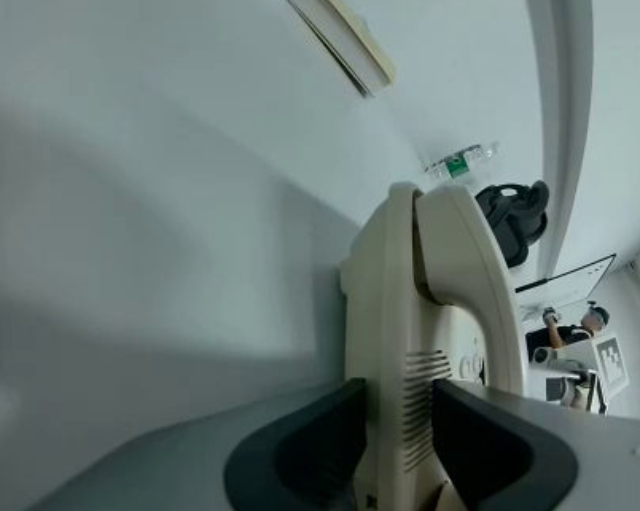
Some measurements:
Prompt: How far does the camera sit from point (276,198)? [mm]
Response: 160

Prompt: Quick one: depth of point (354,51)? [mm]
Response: 338

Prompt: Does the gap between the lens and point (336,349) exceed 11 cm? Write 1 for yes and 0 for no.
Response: 1

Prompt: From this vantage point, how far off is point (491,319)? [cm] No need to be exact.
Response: 8

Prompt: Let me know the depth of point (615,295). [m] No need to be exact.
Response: 1.89

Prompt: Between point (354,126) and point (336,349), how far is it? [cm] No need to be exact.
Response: 30

